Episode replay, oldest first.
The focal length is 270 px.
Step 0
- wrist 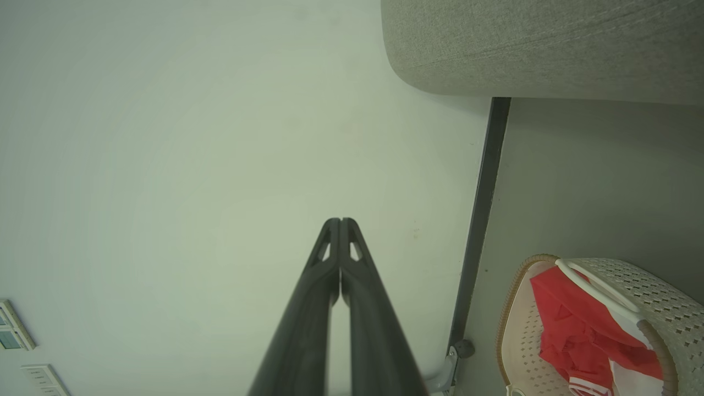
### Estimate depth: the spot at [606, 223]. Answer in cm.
Roughly 44.5 centimeters

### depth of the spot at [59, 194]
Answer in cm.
Roughly 53.5 centimeters

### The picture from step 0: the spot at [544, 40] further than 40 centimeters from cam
No

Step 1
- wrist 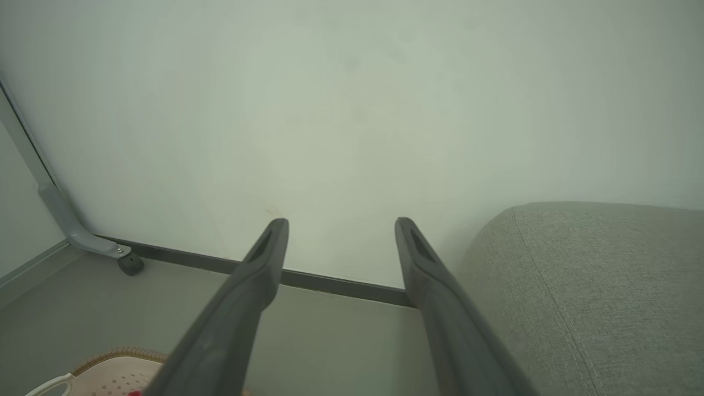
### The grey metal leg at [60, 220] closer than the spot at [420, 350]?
No

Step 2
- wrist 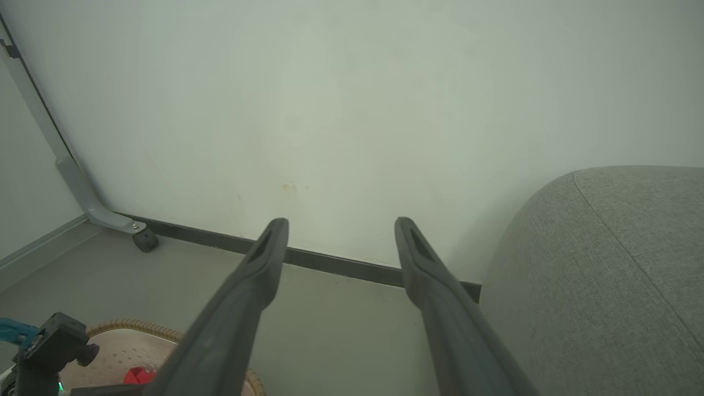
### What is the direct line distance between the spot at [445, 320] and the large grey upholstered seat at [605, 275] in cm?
Roughly 18.8 centimeters

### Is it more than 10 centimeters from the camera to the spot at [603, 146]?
Yes

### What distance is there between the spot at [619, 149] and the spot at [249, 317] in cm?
Roughly 44.8 centimeters

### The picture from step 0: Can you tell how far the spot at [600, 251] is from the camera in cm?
Roughly 46.1 centimeters

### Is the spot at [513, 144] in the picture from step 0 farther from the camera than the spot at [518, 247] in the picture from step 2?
Yes

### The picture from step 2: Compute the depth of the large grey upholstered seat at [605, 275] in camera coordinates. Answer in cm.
Roughly 18.0 centimeters

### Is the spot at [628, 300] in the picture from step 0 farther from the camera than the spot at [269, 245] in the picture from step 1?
Yes

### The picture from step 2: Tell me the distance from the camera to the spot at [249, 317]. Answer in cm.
Roughly 7.6 centimeters

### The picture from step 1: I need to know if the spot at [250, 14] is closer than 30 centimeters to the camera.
No

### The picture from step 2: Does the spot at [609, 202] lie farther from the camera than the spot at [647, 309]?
Yes

